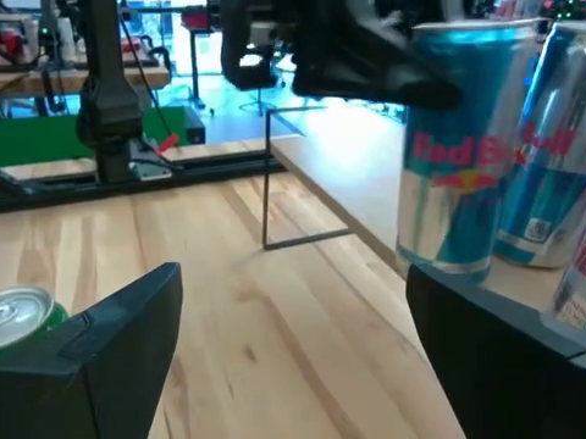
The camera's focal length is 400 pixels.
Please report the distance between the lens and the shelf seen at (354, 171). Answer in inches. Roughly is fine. 15 in
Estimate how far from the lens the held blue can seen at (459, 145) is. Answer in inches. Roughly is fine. 8 in
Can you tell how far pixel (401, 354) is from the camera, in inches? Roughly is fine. 15 in
